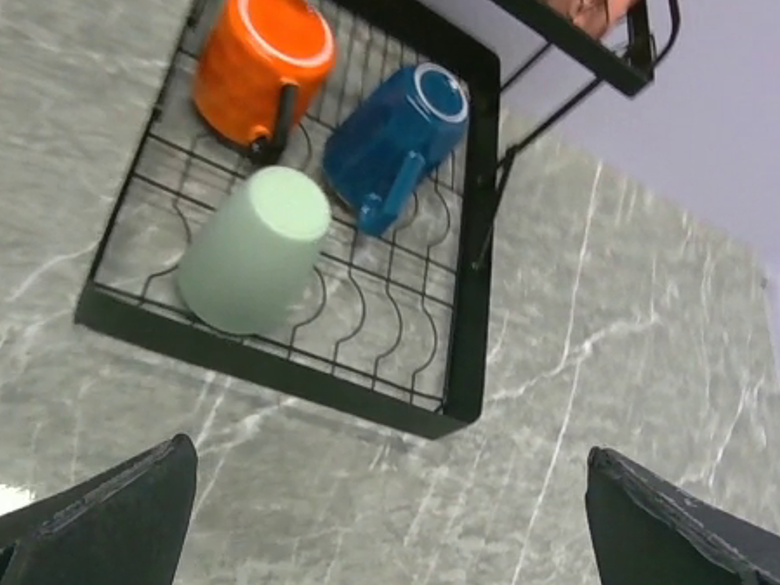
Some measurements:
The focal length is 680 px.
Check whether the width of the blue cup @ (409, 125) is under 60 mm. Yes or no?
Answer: no
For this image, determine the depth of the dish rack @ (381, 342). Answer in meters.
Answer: 0.569 m
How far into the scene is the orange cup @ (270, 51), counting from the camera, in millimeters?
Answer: 457 mm
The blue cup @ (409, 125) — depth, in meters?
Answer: 0.492 m
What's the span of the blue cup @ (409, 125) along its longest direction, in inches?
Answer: 5.0 in
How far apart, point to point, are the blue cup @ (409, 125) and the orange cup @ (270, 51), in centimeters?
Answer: 10.7 cm
